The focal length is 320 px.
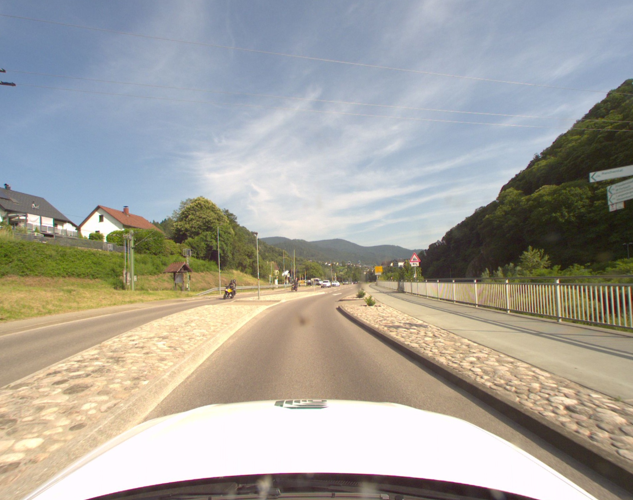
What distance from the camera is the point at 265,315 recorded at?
595 inches

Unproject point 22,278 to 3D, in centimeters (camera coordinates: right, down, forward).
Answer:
(-2876, 273, 2944)

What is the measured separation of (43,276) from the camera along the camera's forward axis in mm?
31699

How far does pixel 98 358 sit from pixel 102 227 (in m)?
63.0

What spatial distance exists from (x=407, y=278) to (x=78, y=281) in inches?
1428

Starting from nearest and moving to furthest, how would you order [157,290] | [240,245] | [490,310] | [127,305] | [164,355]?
[164,355] → [490,310] → [127,305] → [157,290] → [240,245]

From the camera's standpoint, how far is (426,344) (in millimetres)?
6370

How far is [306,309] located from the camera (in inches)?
728

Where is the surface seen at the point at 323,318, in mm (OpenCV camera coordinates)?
(299, 2807, 12985)

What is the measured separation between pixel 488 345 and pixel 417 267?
1971cm

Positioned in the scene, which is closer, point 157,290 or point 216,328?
point 216,328

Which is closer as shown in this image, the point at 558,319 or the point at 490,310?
the point at 558,319

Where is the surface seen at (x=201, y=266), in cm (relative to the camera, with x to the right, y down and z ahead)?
(-2369, 345, 6433)

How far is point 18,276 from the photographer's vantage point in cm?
2944

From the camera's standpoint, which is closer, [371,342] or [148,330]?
[371,342]

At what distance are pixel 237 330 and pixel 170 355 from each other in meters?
4.50

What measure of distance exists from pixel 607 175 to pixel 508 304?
5.25 m

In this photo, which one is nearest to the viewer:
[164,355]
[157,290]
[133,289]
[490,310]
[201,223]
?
[164,355]

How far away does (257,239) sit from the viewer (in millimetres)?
24772

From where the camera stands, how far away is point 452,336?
7347 millimetres

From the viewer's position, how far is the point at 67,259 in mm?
37157

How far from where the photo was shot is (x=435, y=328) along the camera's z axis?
8.84 meters

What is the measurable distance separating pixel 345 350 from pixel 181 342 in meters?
3.53
